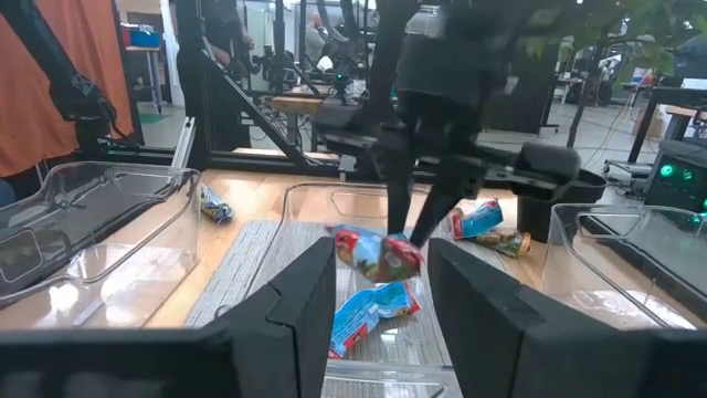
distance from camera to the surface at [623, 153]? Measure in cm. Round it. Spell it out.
three hundred eighty-one centimetres
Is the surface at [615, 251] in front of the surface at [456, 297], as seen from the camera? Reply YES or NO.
NO
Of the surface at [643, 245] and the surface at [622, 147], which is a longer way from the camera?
the surface at [622, 147]
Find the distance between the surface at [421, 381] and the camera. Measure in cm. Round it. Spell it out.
twenty-eight centimetres
